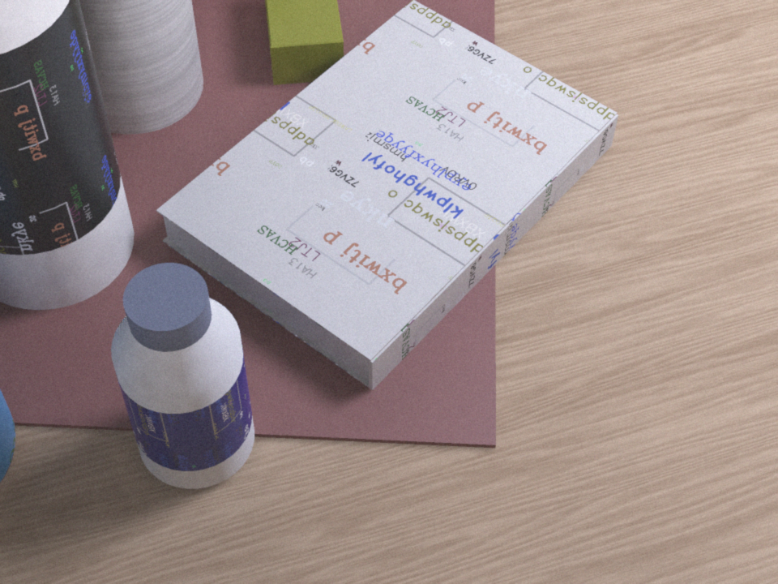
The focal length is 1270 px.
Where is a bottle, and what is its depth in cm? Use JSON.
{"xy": [183, 378], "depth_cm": 45.7}
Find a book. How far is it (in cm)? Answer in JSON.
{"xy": [388, 188], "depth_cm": 58.2}
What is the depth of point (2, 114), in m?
0.470
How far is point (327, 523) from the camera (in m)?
0.510
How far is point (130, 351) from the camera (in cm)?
45.8
